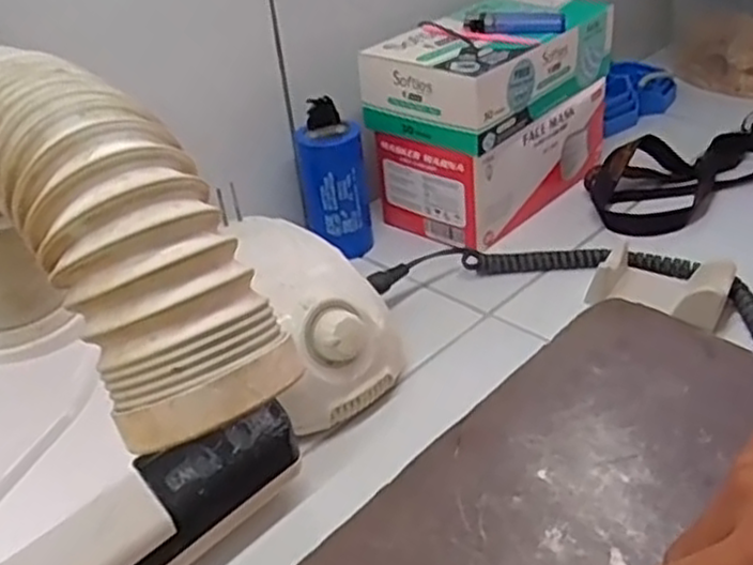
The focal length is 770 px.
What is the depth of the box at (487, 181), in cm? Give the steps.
Opposite edges: (380, 201), (601, 151)
Actual span ~ 19.8 cm
Span in the image = sqrt((601 - 380)**2 + (201 - 151)**2) = 227 px
Depth = focal length * actual span / span in the image = 770 * 19.8 / 227 = 67.2 cm
